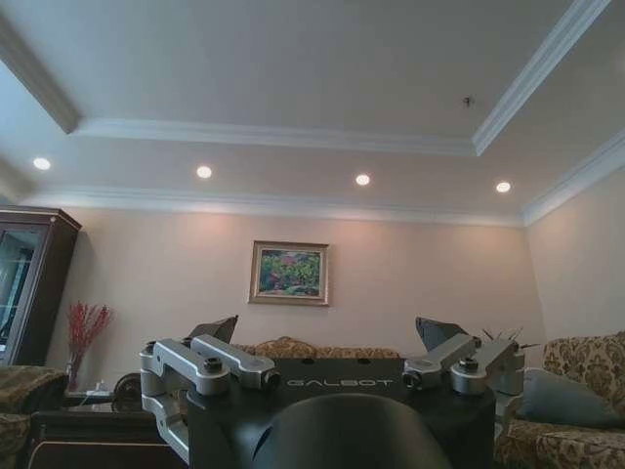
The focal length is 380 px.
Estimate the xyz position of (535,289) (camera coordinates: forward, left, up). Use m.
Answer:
(3.765, -2.245, -0.519)

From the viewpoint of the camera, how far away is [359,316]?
3551 millimetres

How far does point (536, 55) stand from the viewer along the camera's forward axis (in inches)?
91.02

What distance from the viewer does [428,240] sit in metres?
3.87

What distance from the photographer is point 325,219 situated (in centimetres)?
388.6

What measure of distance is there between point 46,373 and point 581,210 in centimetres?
407.6

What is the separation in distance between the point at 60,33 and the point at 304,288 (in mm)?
2606

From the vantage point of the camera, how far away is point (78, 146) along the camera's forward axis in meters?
3.16

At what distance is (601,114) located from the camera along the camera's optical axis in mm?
2680

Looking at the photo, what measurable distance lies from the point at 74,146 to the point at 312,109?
2022mm

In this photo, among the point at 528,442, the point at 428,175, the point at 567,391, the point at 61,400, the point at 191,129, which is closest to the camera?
the point at 528,442

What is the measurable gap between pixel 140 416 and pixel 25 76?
2468 mm

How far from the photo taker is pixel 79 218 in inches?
146.27

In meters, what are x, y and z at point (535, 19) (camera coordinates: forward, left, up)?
(2.098, -1.253, 1.212)

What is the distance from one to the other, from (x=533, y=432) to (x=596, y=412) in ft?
1.35

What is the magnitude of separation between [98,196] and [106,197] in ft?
0.29

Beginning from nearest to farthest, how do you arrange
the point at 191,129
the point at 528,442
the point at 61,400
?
1. the point at 528,442
2. the point at 61,400
3. the point at 191,129

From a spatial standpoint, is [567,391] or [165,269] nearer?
[567,391]

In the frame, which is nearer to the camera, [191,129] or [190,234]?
[191,129]

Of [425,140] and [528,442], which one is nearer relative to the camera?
[528,442]

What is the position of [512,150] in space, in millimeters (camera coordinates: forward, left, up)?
(3082, -1646, 703)

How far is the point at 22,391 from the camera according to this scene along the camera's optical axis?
6.094 feet

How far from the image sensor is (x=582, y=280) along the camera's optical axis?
3.21 m
